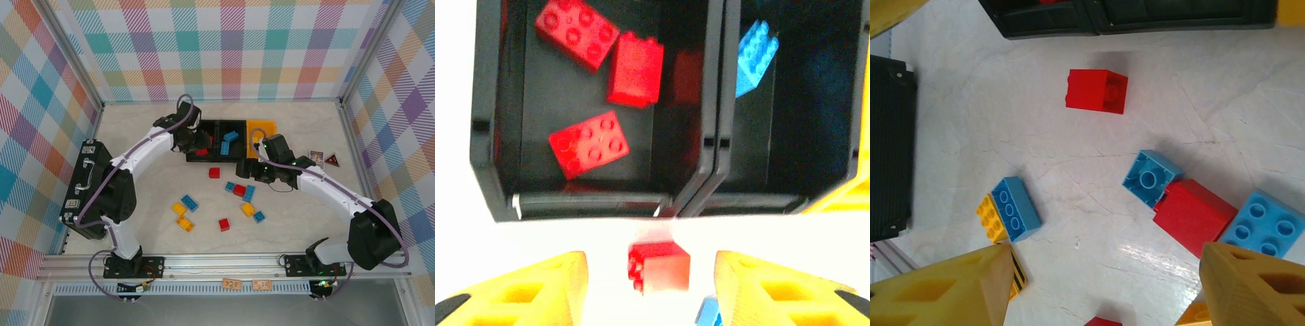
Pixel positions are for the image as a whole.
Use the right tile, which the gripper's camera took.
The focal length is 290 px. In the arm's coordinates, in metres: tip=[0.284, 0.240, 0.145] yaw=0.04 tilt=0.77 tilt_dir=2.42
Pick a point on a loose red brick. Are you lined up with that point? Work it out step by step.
Loose red brick: pixel (1193, 216)
Where the gripper would land if lowered vertically: (1201, 212)
Error right in the image: about -0.005 m
Error up in the image: about -0.003 m
Image right, in the arm's axes = (cos(yaw), sin(yaw)) = (cos(0.04), sin(0.04)) = (0.999, 0.040)
Image up, in the arm's axes = (-sin(yaw), cos(yaw)) = (-0.040, 0.999)
Move = error right * image right + error up * image up = -0.005 * (0.999, 0.040) + (-0.003) * (-0.040, 0.999) = (-0.005, -0.003) m
Target = tip + move = (0.284, 0.240) + (-0.005, -0.003) = (0.279, 0.237) m
Distance to move = sqrt((-0.005)^2 + (-0.003)^2) = 0.006 m
Lined up (within 0.02 m)? 0.006 < 0.02, so yes
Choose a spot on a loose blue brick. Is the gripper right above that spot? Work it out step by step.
Loose blue brick: pixel (1152, 177)
Where the gripper would land if lowered vertically: (1201, 212)
Error right in the image: about -0.041 m
Error up in the image: about 0.020 m
Image right, in the arm's axes = (cos(yaw), sin(yaw)) = (cos(0.04), sin(0.04)) = (0.999, 0.040)
Image up, in the arm's axes = (-sin(yaw), cos(yaw)) = (-0.040, 0.999)
Move = error right * image right + error up * image up = -0.041 * (0.999, 0.040) + 0.020 * (-0.040, 0.999) = (-0.042, 0.018) m
Target = tip + move = (0.284, 0.240) + (-0.042, 0.018) = (0.242, 0.258) m
Distance to move = sqrt((-0.042)^2 + 0.018^2) = 0.046 m
Lined up (within 0.02 m)? 0.046 >= 0.02, so no
